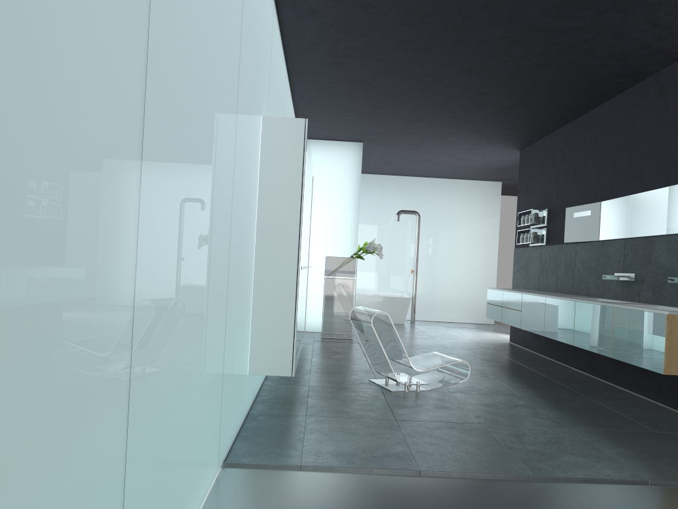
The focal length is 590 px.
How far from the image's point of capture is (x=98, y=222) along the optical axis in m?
1.51

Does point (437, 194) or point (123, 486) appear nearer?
point (123, 486)

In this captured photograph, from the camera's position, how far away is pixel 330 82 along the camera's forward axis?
7906 millimetres

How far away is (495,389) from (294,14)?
15.2 feet

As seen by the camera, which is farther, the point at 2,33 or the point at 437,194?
the point at 437,194

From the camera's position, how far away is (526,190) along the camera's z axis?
11.1 metres

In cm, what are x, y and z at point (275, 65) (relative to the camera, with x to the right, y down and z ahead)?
(-65, -204, 596)

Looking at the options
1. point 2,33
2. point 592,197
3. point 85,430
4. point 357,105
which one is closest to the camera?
point 2,33

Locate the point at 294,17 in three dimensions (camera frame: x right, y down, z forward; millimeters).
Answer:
(-448, -2500, 5881)

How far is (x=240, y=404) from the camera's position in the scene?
15.1ft

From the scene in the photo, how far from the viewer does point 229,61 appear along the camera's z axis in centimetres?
330

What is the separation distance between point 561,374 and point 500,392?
1897mm

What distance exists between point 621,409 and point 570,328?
1265mm

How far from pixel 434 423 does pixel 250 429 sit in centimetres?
161

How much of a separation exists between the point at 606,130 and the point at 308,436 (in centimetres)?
614

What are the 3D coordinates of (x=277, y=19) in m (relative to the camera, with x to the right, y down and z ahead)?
(-0.62, -2.49, 5.90)

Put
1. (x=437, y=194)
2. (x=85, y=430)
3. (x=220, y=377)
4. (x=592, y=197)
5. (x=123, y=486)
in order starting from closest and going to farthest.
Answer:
(x=85, y=430) < (x=123, y=486) < (x=220, y=377) < (x=592, y=197) < (x=437, y=194)

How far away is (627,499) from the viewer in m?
3.64

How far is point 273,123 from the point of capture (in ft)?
16.5

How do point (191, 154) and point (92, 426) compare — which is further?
point (191, 154)

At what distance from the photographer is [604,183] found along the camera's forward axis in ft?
26.4

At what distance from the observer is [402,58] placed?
270 inches

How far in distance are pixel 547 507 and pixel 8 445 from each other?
3159 millimetres
